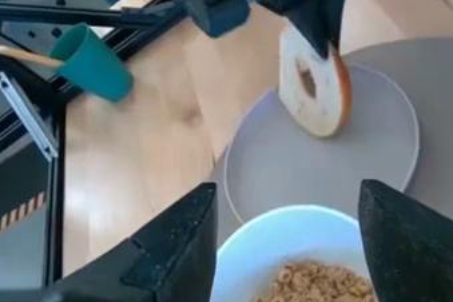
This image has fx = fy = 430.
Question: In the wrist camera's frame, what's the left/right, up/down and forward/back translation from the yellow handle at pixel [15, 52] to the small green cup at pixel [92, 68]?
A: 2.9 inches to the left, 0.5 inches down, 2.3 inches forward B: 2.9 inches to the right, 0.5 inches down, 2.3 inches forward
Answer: B: 2.9 inches to the right, 0.5 inches down, 2.3 inches forward

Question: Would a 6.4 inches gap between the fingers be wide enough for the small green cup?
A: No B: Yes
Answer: B: Yes

